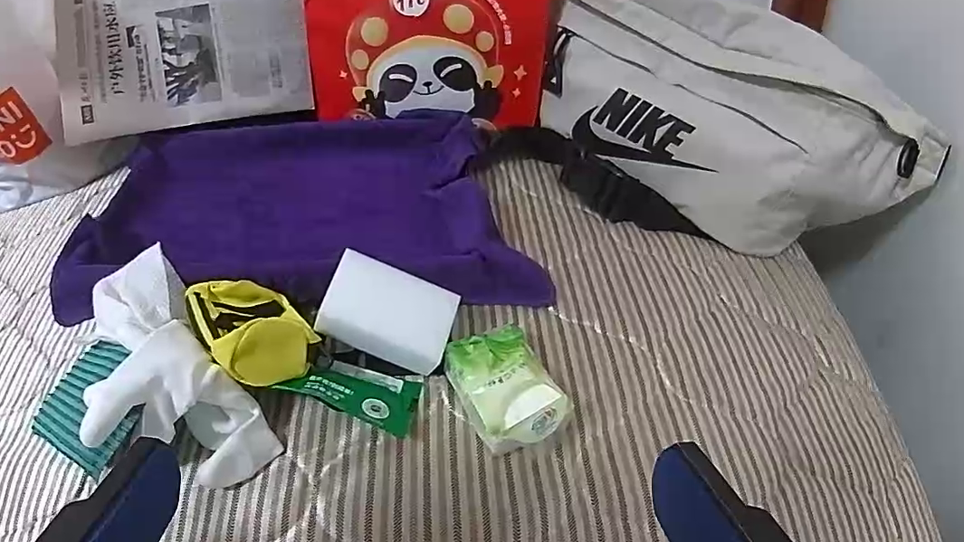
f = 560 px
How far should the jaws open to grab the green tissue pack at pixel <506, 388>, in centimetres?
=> 5.5 cm
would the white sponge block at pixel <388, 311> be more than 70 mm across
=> no
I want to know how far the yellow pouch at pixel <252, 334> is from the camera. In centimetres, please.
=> 31.1 cm
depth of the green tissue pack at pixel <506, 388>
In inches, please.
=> 12.5 in
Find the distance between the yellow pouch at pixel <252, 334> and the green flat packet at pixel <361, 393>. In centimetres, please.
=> 7.5 cm
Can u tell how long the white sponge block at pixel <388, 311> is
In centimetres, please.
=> 8.1 cm
